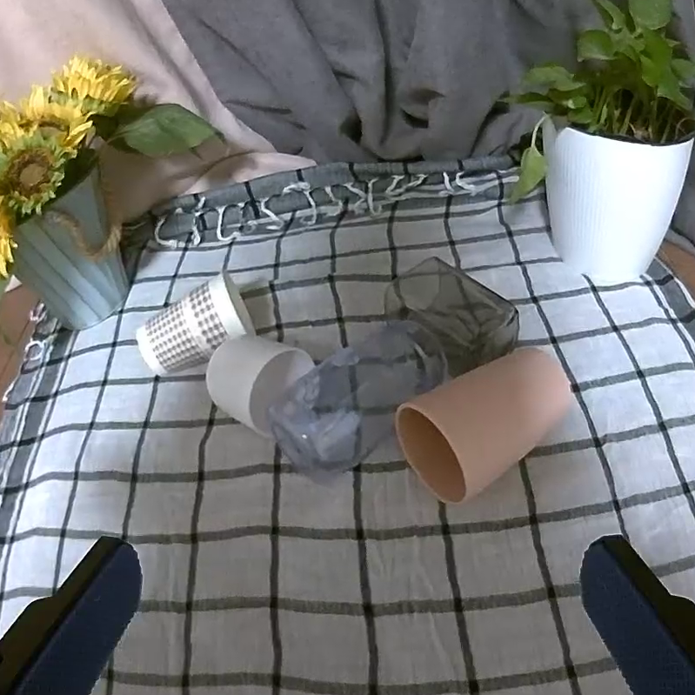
**Does the pink cup at x=460, y=434 measure wider than 1.4 inches? (yes/no)**
yes

**Compared with the sunflower pot at x=69, y=257, is the checked cloth at x=358, y=662 on the right or the left in the picture?**
right

**quick one: does the white plant pot at x=610, y=190 move right or left to get to the pink cup at x=460, y=434?**
left

**To reach the checked cloth at x=358, y=662, which way would the white cup at x=252, y=371 need to slide across the image, right or left?**
right

**Does sliding the sunflower pot at x=69, y=257 across to the checked cloth at x=358, y=662 bring it closer to the camera or take it farther from the camera?**
closer

